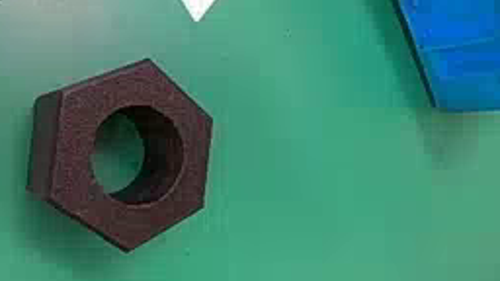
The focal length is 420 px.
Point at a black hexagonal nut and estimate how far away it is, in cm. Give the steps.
Location: (133, 213)
Edges: (111, 243), (129, 64)
Size in the image = sqrt((129 - 111)^2 + (243 - 64)^2) = 180 px
Real size ≈ 8.8 cm
Distance = focal length * real size / size in the image = 420 * 8.8 / 180 = 20.5 cm
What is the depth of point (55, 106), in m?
0.20
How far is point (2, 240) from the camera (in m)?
0.23
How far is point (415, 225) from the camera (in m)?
0.43
